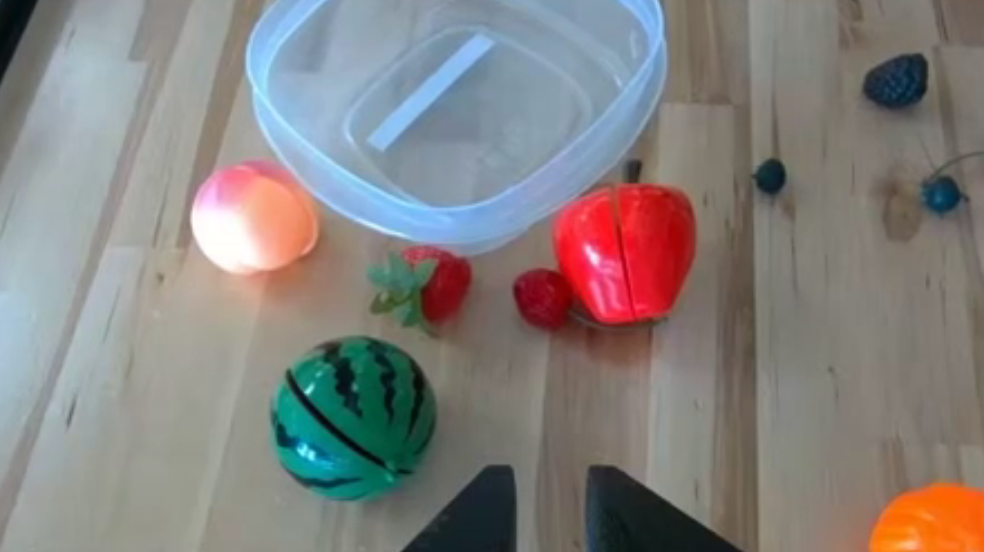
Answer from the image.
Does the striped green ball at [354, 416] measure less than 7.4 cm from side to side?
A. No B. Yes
B
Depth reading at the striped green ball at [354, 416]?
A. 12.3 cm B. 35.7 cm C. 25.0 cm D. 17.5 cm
C
